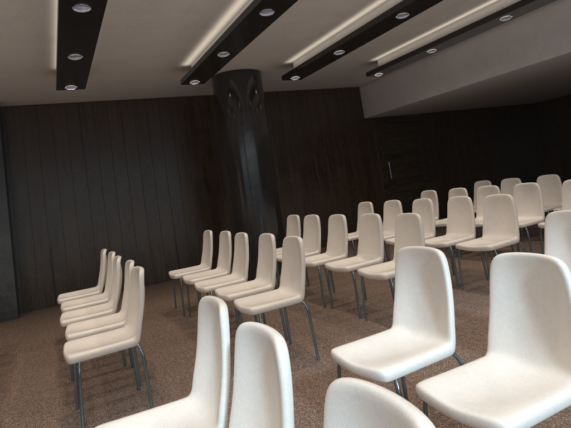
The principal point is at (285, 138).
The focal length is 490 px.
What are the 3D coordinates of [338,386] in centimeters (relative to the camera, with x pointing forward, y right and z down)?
(105, 11, 53)

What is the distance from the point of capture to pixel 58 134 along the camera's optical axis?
7849 millimetres

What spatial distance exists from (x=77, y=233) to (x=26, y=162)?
136 cm

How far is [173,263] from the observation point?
27.3ft

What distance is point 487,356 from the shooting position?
81.5 inches

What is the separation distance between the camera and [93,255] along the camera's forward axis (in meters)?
7.81

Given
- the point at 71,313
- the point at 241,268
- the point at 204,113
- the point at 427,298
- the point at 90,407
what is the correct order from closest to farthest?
the point at 427,298 → the point at 90,407 → the point at 71,313 → the point at 241,268 → the point at 204,113

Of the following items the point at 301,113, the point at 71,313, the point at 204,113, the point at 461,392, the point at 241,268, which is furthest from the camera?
the point at 301,113

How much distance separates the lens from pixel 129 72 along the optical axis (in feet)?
22.1

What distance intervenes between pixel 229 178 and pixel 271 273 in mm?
3225

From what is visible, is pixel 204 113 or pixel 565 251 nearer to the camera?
pixel 565 251

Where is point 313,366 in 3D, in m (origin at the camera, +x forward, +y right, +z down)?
(3.52, 0.20, 1.64)

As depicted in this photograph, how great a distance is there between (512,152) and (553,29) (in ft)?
21.0

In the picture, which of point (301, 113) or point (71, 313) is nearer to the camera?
point (71, 313)

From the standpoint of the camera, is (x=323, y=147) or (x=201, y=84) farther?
(x=323, y=147)

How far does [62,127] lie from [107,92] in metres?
1.01

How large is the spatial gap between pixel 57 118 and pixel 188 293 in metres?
4.05

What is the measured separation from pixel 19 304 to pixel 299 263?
552cm

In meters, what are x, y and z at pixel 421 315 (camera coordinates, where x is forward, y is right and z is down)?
(2.52, 0.70, 0.91)

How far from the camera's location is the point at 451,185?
1122cm

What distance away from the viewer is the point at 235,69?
7.45 m

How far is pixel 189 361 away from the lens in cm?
401

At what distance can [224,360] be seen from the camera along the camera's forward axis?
5.96 feet
